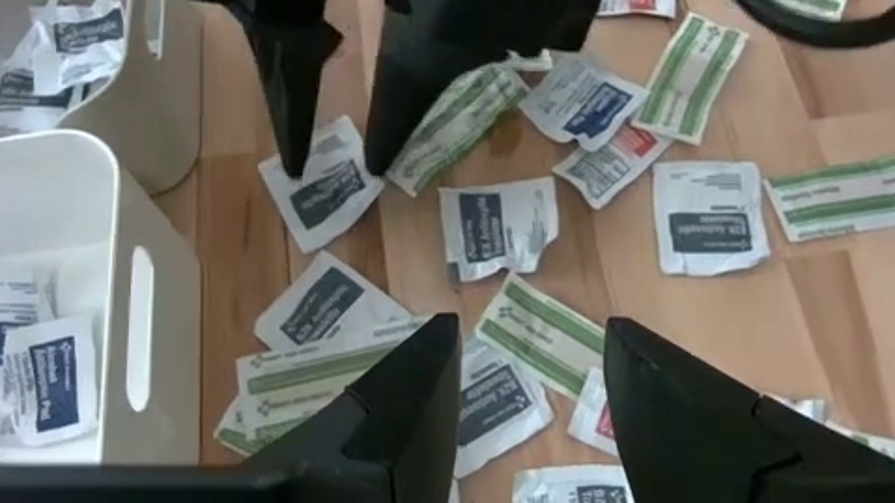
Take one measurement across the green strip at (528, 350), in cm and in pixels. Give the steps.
Real size ≈ 5.0 cm
Endpoints: (484, 321), (582, 387)
Apparent size = √((582 - 484)² + (387 - 321)²) = 118 px
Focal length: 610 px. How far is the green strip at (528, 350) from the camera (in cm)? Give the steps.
Depth = focal length × real size / apparent size = 610 × 5.0 / 118 = 25.8 cm
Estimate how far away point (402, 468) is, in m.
0.060
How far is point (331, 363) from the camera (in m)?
0.256
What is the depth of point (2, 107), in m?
0.302
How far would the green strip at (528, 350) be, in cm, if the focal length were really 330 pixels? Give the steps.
Depth = focal length × real size / apparent size = 330 × 5.0 / 118 = 14.0 cm
